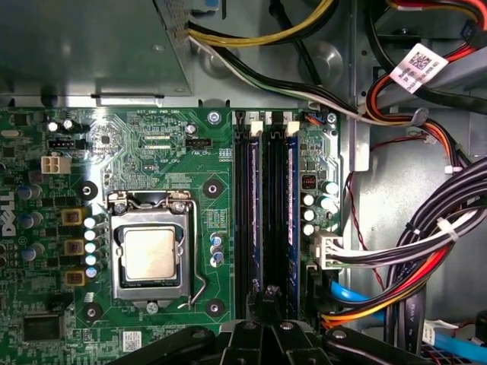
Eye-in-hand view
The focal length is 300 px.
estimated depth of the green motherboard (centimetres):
18.4
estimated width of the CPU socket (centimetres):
4.7
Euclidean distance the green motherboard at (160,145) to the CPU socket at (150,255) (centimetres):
6.6
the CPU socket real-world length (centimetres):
6.7
